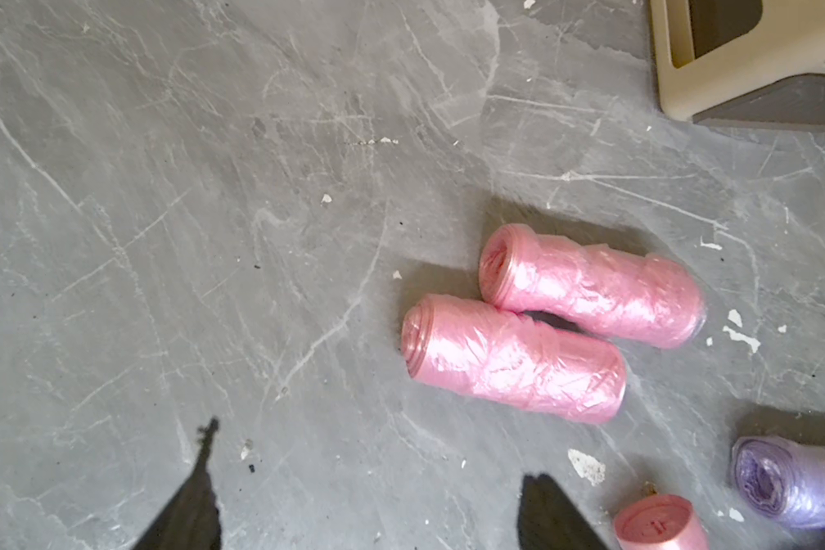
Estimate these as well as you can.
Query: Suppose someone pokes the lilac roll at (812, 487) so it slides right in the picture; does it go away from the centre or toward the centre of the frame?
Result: away from the centre
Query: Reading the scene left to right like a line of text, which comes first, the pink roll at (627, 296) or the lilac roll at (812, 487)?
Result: the pink roll
